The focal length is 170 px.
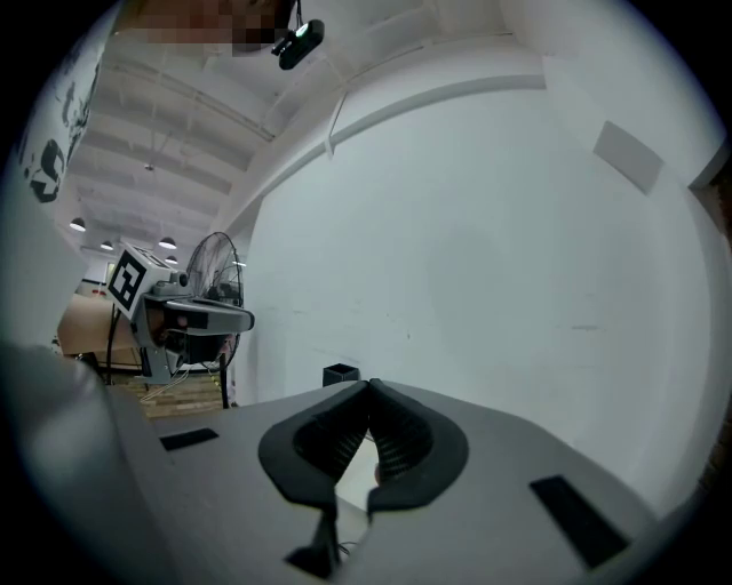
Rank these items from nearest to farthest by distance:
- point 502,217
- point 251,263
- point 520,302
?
point 520,302
point 502,217
point 251,263

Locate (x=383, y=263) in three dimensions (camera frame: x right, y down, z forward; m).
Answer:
(0.057, -0.102, 0.608)

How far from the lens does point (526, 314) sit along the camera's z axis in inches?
13.63

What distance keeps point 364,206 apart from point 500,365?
29.63 inches

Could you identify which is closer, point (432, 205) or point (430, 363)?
point (430, 363)

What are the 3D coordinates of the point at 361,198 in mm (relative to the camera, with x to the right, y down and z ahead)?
(-26, -425, 726)

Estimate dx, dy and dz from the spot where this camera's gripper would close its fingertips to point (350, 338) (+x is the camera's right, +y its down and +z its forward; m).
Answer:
(-0.058, 0.125, 0.530)

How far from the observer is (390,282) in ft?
1.906

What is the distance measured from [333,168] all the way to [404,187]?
574 mm

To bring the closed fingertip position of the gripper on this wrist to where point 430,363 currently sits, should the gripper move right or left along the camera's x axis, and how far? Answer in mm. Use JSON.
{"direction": "right", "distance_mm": 190}

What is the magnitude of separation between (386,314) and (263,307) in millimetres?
943

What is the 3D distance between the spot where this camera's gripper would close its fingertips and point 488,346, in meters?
0.440

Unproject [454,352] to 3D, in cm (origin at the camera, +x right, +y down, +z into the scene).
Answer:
(24.1, 16.8, 43.4)

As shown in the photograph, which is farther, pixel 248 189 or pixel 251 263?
pixel 248 189

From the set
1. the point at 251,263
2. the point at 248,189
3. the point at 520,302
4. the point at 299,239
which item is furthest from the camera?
the point at 248,189

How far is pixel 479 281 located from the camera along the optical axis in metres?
0.427

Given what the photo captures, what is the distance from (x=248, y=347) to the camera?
3.866 feet

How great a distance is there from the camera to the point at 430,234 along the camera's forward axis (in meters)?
0.526

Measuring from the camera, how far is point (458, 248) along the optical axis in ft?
1.553

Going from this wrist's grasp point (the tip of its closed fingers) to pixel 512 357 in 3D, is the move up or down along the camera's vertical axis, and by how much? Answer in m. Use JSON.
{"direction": "down", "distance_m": 0.114}

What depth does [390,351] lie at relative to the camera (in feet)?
1.772

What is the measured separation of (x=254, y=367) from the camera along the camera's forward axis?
1.087 m

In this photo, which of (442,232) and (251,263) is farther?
(251,263)

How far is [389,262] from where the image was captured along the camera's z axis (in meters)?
0.595

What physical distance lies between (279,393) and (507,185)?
4.640 feet

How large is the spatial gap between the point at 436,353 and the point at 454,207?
462 mm
